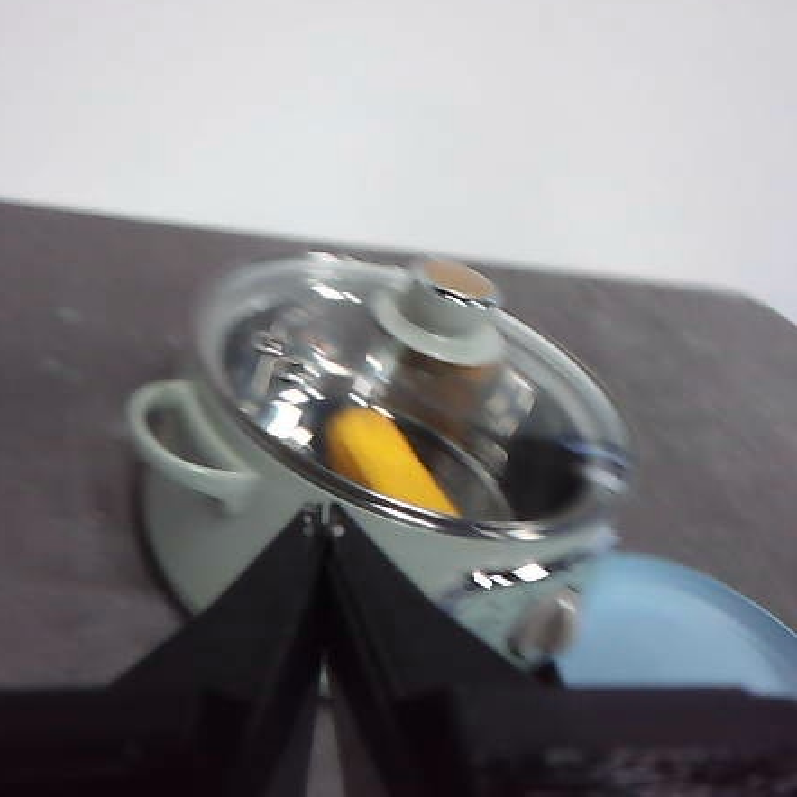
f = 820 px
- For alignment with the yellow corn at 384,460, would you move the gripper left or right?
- right
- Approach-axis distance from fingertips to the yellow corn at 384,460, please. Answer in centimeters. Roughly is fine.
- 29 cm
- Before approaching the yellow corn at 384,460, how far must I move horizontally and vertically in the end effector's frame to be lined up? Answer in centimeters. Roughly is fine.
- right 4 cm / down 14 cm
